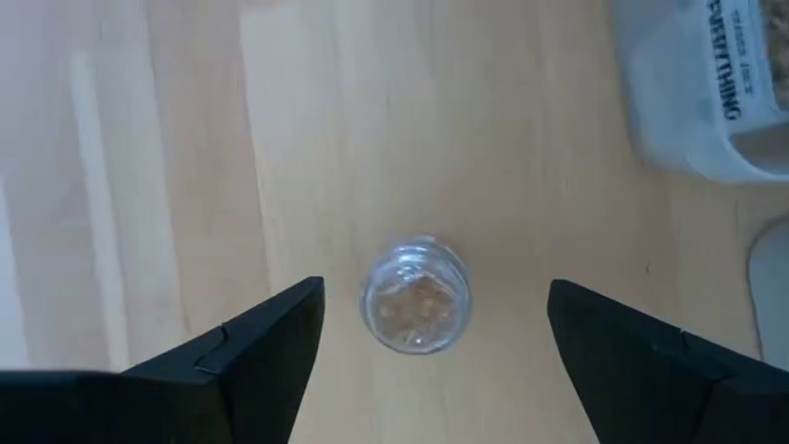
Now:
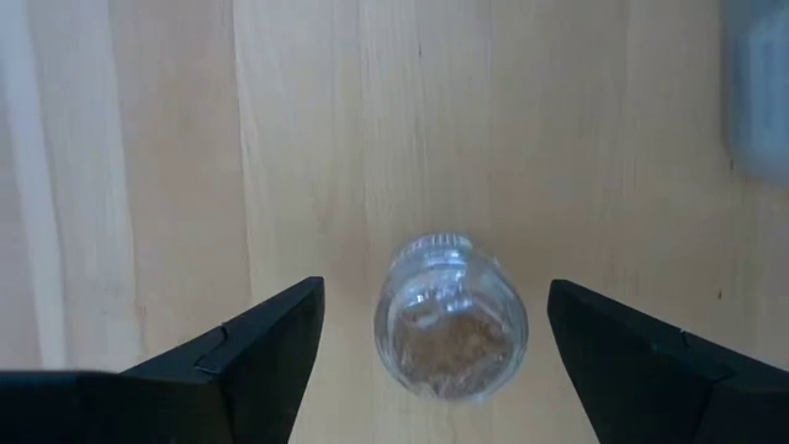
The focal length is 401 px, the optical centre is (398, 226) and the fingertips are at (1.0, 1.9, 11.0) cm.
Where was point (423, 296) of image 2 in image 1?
[391, 273]
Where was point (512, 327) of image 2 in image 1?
[456, 292]
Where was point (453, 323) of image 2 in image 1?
[412, 291]
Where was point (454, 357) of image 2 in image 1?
[415, 315]
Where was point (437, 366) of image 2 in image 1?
[403, 324]
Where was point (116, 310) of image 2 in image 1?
[166, 316]
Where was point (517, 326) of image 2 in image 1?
[460, 291]
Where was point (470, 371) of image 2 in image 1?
[428, 325]
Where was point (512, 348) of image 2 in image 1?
[457, 306]
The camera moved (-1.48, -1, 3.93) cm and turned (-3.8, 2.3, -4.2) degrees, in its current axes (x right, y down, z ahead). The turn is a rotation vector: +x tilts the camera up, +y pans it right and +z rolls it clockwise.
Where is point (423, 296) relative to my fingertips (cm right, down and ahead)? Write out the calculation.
In image 1: (391, 273)
Lens distortion: small
Without the rotation = (391, 273) rotated by (3.8, -2.3, 4.2) degrees = (373, 245)
Parallax in y = 245 − 296 = -51 px
Pixels from centre = 245 − 226 = 19 px
Depth = (focal length × move down − pixels from centre × move ahead) / parallax = (401 × (-1) − 19 × 3.93) / (-51) = (-401 − 74.67) / (-51) = -475.67 / (-51) = 9.3 cm
Right of the camera = (x − centre x) × depth / focal length = (423 − 398) × 9.3 / 401 = 0.6 cm
Down from the camera = (y − centre y) × depth / focal length = (296 − 226) × 9.3 / 401 = 1.6 cm
From the fingertips = (right, down, depth) − fingertips = (0.6, 1.6, 9.3) − (1.0, 1.9, 11.0) = (-0.4, -0.3, -1.7) cm
Between the fingers? yes
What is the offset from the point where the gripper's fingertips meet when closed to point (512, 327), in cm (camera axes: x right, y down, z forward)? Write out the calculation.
In image 1: (456, 292)
Lens distortion: small
Without the rotation = (456, 292) rotated by (3.8, -2.3, 4.2) degrees = (435, 268)
Parallax in x = 435 − 512 = -77 px
Pixels from centre = 435 − 398 = 37 px
Depth = (focal length × move right − pixels from centre × move ahead) / parallax = (401 × (-1.48) − 37 × 3.93) / (-77) = (-593.48 − 145.41) / (-77) = -738.89 / (-77) = 9.6 cm
Right of the camera = (x − centre x) × depth / focal length = (512 − 398) × 9.6 / 401 = 2.7 cm
Down from the camera = (y − centre y) × depth / focal length = (327 − 226) × 9.6 / 401 = 2.4 cm
From the fingertips = (right, down, depth) − fingertips = (2.7, 2.4, 9.6) − (1.0, 1.9, 11.0) = (1.7, 0.5, -1.4) cm
Between the fingers? yes
